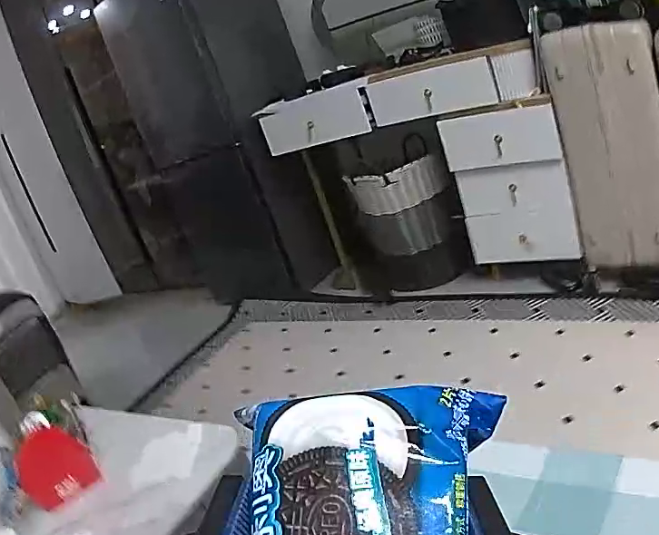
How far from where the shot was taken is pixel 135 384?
211.9 centimetres

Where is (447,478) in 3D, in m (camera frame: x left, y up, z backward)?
(-0.024, -0.042, -0.104)

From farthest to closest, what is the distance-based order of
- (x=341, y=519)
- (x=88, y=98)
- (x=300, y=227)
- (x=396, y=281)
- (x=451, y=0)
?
(x=88, y=98) → (x=300, y=227) → (x=396, y=281) → (x=451, y=0) → (x=341, y=519)

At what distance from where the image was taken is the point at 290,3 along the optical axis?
7.257ft

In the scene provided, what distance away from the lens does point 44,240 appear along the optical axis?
3.185 meters

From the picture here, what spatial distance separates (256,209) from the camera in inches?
83.80

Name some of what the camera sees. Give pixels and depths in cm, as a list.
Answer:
- rug (507, 363): 138.5 cm
- drawers (507, 180): 159.0 cm

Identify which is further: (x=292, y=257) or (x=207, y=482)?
(x=292, y=257)

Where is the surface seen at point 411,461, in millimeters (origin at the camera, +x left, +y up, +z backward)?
(-17, -39, -106)

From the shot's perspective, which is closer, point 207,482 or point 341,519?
point 341,519

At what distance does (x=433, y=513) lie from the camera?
0.323 ft

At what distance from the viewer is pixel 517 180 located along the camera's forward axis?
1.572 metres

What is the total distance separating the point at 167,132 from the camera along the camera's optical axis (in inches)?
85.89

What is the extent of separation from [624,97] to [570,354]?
702 millimetres

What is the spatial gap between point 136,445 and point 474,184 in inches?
48.15

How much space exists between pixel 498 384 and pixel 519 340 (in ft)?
0.640

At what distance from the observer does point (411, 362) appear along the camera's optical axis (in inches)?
60.85

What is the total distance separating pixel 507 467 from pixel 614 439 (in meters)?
0.693
